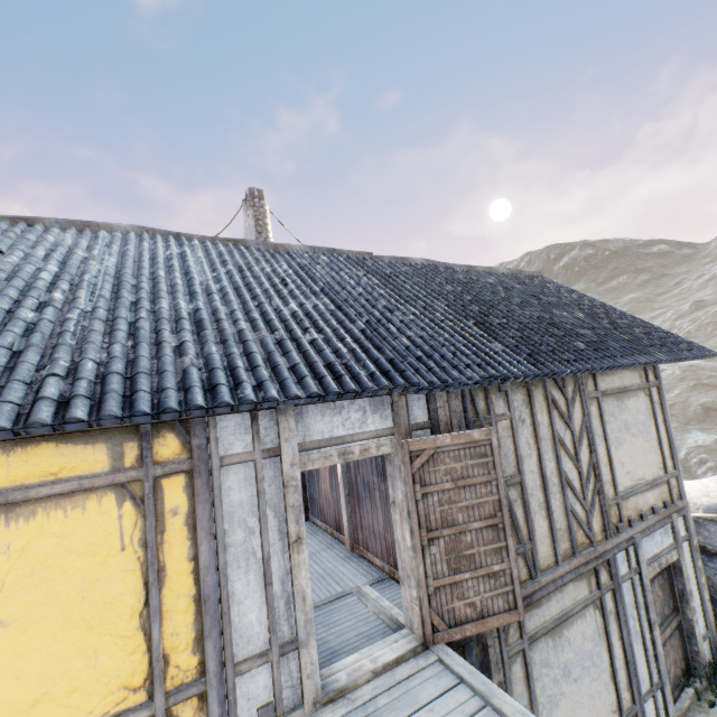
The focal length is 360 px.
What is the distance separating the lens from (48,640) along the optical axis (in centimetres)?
259

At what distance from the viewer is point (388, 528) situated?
18.8 ft

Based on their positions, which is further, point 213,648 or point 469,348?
point 469,348

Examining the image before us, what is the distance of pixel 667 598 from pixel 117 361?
9414 millimetres

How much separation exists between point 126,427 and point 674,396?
45.8m

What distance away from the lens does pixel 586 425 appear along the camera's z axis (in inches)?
234

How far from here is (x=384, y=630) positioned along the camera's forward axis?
4453 millimetres

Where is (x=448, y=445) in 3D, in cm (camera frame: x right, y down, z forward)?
(106, 102, 422)

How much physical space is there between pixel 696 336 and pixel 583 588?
59.9 meters

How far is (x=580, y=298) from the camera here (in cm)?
916

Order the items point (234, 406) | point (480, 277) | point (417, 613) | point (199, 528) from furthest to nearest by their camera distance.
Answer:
point (480, 277), point (417, 613), point (199, 528), point (234, 406)

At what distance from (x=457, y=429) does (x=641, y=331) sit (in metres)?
5.74

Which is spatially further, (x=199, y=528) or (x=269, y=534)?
(x=269, y=534)

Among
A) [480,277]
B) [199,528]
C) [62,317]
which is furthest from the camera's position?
[480,277]

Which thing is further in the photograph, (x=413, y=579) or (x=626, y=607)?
(x=626, y=607)

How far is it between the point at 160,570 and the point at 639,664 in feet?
24.1

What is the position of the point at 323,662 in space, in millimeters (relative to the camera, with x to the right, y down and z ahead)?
(-396, 3410, 4020)

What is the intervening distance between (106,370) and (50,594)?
1674mm

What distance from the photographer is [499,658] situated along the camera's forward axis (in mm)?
4434

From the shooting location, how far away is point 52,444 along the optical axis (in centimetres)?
276

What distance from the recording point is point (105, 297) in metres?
3.79

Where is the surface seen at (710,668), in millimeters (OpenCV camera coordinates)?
(6388, 5616, 6500)

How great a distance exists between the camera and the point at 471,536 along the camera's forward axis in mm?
4133
